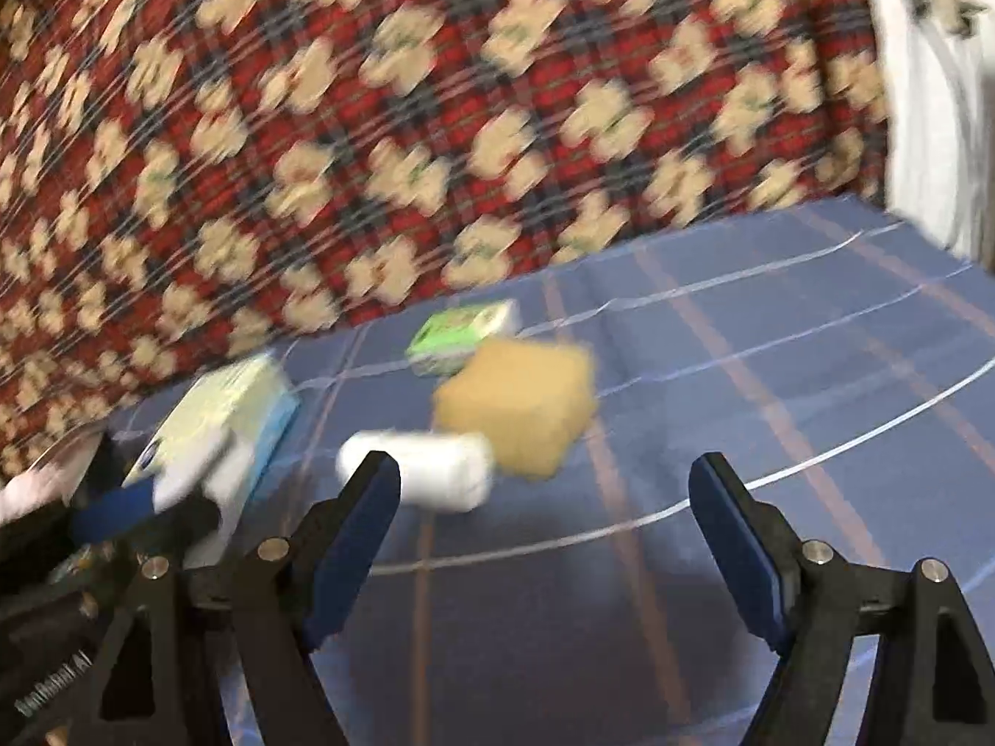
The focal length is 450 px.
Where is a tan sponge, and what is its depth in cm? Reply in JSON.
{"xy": [527, 395], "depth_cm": 20.4}
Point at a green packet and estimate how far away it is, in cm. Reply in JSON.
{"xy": [449, 336], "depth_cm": 30.7}
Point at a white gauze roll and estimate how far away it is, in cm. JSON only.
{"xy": [446, 472], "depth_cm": 19.3}
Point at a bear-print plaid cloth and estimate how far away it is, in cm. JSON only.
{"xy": [294, 80], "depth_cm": 30.1}
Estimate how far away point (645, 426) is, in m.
0.223
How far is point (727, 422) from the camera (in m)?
0.209
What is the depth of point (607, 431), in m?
0.227
